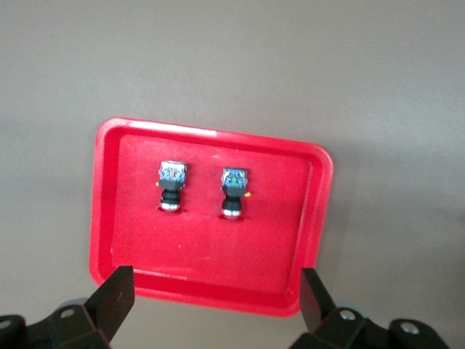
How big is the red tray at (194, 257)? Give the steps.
Physical span ≈ 33.4 cm
Opposite edges: (93, 201), (320, 233)
Span in the image = √((320 - 93)² + (233 - 201)²) = 229 px
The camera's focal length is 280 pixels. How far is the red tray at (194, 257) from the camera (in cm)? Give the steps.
Distance = focal length × physical span / span in the image = 280 × 33.4 / 229 = 40.8 cm
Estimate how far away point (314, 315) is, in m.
0.123
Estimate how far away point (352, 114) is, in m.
0.402
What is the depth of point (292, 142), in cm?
38.4
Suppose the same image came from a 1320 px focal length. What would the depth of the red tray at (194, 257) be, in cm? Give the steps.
Distance = focal length × physical span / span in the image = 1320 × 33.4 / 229 = 192.5 cm
